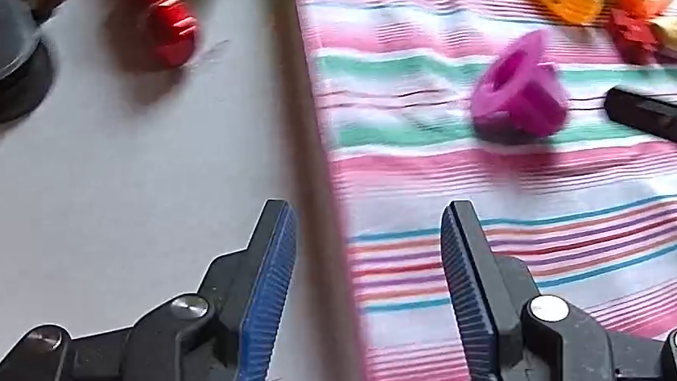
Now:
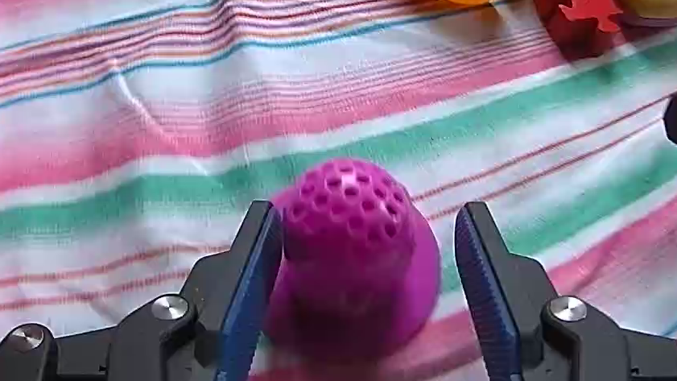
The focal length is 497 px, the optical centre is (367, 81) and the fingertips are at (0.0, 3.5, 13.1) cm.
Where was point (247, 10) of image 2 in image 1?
out of view
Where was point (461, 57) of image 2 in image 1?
[570, 46]
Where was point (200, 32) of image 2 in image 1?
out of view
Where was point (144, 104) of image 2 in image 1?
[414, 24]
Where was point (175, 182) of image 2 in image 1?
[438, 63]
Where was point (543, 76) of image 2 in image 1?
[612, 66]
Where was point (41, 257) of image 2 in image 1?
[356, 84]
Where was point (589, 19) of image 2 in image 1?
[638, 42]
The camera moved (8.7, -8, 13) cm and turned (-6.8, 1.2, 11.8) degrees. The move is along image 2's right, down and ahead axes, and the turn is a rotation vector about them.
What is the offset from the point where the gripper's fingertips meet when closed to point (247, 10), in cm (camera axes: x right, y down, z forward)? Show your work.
In image 1: out of view, so can't triangulate
Estimated depth ≈ 19.0 cm
Right of the camera = (x - centre x) · depth / focal length = (247 - 367) · 19.0 / 497 = -4.6 cm
Down from the camera = (y - centre y) · depth / focal length = (10 - 81) · 19.0 / 497 = -2.7 cm
From the fingertips = (right, down, depth) - fingertips = (-4.6, -2.7, 19.0) - (0.0, 3.5, 13.1) = (-4.6, -6.2, 5.9) cm
Would the fingertips close on that exact spot? no
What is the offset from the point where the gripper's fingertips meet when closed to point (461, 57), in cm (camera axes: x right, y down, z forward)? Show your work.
In image 1: (570, 46)
Lens distortion: small
With the camera's turn undone = (570, 46) rotated by (6.8, -1.2, -11.8) degrees = (544, -54)
Parallax in y = -54 - 57 = -111 px
Pixels from centre = -54 - 81 = -135 px
Depth = (focal length · move down - pixels from centre · move ahead) / parallax = (497 · (-8) - (-135) · 13) / (-111) = (-3976 - (-1755)) / (-111) = -2221 / (-111) = 20.0 cm
Right of the camera = (x - centre x) · depth / focal length = (461 - 367) · 20.0 / 497 = 3.8 cm
Down from the camera = (y - centre y) · depth / focal length = (57 - 81) · 20.0 / 497 = -1.0 cm
From the fingertips = (right, down, depth) - fingertips = (3.8, -1.0, 20.0) - (0.0, 3.5, 13.1) = (3.8, -4.5, 6.9) cm
Would the fingertips close on that exact spot? no
